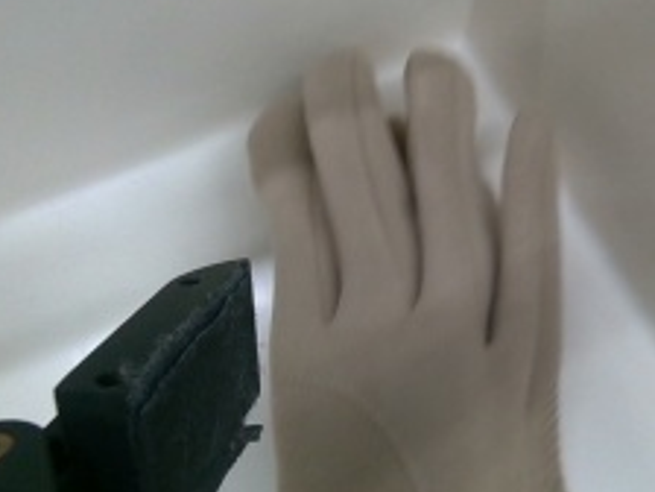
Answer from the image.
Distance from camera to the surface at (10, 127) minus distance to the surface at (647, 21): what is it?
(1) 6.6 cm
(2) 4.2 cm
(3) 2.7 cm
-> 2
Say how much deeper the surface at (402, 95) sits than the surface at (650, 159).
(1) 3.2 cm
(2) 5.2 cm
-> 2
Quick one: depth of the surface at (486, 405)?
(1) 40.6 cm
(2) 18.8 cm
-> 2
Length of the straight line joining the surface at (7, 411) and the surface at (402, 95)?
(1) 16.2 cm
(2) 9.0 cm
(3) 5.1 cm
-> 1
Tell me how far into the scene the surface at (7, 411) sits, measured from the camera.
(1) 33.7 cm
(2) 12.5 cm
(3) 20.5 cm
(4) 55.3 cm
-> 3
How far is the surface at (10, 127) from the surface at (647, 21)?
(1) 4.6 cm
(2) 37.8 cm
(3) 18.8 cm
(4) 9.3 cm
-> 3
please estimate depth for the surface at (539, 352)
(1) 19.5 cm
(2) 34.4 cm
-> 1
